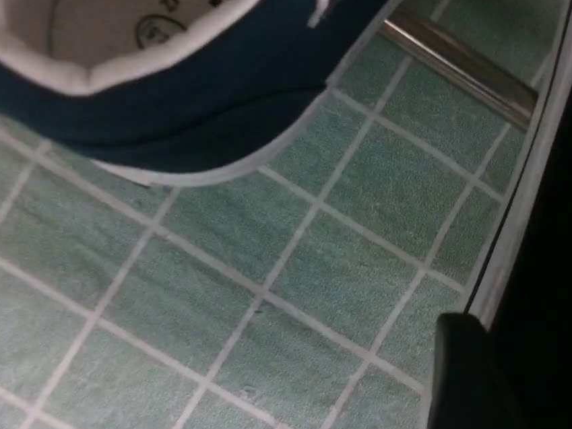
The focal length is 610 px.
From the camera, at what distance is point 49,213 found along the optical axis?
0.231 meters

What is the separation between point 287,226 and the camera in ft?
0.753

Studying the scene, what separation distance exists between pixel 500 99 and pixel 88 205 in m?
0.159

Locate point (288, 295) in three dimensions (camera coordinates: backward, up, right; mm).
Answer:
(-230, -30, 1)

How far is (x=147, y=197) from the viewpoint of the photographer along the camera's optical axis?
230 millimetres

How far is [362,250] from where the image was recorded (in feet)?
0.754

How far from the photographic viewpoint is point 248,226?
230 millimetres

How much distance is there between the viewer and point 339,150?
0.753ft

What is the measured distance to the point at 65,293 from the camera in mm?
230

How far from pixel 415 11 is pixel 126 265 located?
144mm

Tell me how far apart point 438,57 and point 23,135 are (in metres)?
0.157

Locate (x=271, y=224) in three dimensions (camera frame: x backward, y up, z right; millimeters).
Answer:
(-230, -4, -5)

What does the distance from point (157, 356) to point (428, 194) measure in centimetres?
11.8

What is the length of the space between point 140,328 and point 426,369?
0.356 ft

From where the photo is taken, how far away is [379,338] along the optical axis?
23.0cm

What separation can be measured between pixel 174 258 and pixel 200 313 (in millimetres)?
23

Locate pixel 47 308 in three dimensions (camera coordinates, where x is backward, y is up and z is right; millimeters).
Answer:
(-230, -35, -87)

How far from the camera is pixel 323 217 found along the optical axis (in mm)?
230
